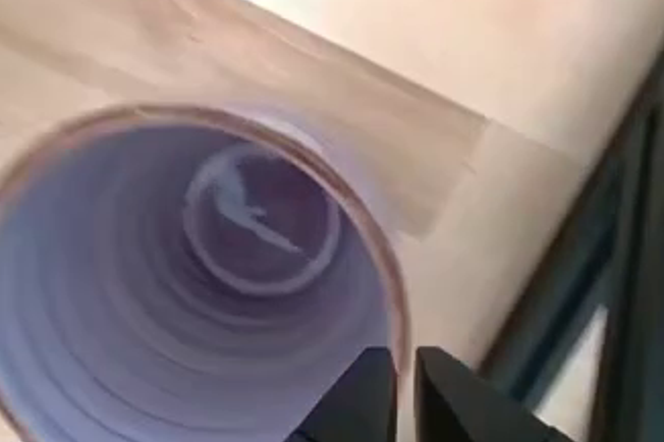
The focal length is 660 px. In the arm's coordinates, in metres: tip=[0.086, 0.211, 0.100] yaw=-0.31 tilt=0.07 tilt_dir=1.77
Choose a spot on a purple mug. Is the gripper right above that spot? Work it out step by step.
Purple mug: pixel (184, 282)
Where the gripper would land: (397, 209)
Gap right in the image ≈ -0.068 m
Gap up in the image ≈ -0.020 m
Image right, in the arm's axes = (cos(yaw), sin(yaw)) = (cos(-0.31), sin(-0.31)) = (0.952, -0.305)
Image up, in the arm's axes = (-sin(yaw), cos(yaw)) = (0.305, 0.952)
Move = gap right × image right + gap up × image up = -0.068 × (0.952, -0.305) + (-0.020) × (0.305, 0.952) = (-0.071, 0.002) m
Target = tip + move = (0.086, 0.211) + (-0.071, 0.002) = (0.015, 0.213) m
Distance to move = √((-0.071)² + 0.002²) = 0.071 m
Lined up (within 0.02 m)? 0.071 ≥ 0.02, so no
